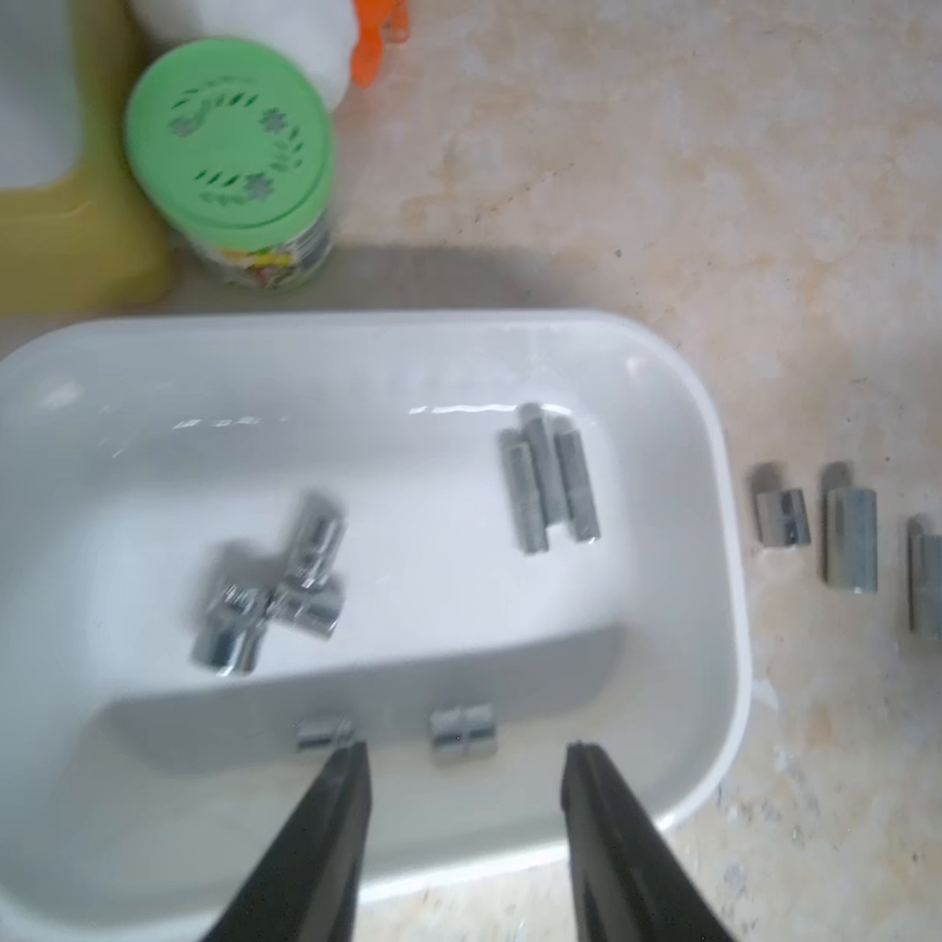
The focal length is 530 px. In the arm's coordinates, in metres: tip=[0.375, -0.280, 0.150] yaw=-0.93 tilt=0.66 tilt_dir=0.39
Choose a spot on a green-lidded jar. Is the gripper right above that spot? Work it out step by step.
Green-lidded jar: at (225, 125)
Spot straight below the gripper: (423, 654)
Offset right in the picture ≈ -0.075 m
Offset up in the picture ≈ 0.173 m
Picture right, in the arm's axes = (cos(yaw), sin(yaw)) = (cos(-0.93), sin(-0.93)) = (0.598, -0.802)
Picture up, in the arm's axes = (-sin(yaw), cos(yaw)) = (0.802, 0.598)
Move = offset right * picture right + offset up * picture up = -0.075 * (0.598, -0.802) + 0.173 * (0.802, 0.598) = (0.094, 0.164) m
Goal = tip + move = (0.375, -0.280) + (0.094, 0.164) = (0.469, -0.116) m
Length of the move = sqrt(0.094^2 + 0.164^2) = 0.189 m
Lined up (within 0.02 m)? 0.189 >= 0.02, so no
